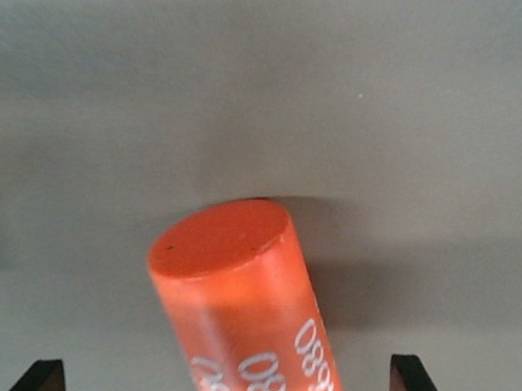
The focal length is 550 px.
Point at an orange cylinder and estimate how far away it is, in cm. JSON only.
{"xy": [227, 268], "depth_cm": 15.3}
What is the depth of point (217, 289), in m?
0.153
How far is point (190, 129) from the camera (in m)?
0.179
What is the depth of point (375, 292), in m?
0.195
